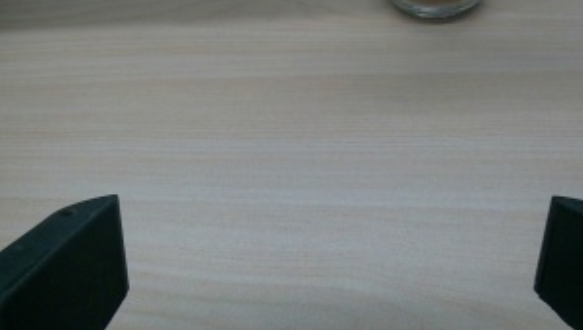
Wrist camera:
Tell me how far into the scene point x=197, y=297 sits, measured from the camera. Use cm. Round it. Approximately 17 cm.
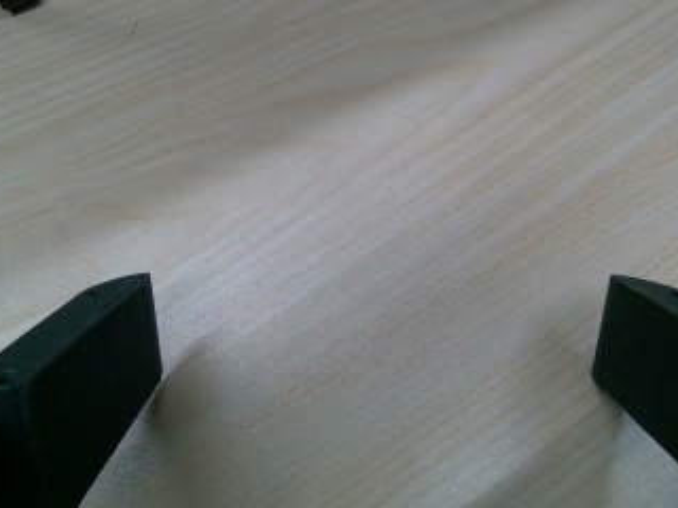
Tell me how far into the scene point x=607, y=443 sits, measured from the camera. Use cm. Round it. Approximately 11 cm.
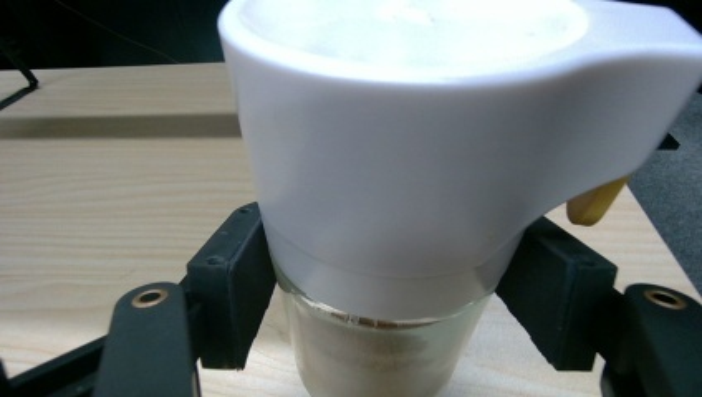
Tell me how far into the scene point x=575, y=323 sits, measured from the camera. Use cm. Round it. Approximately 7 cm.
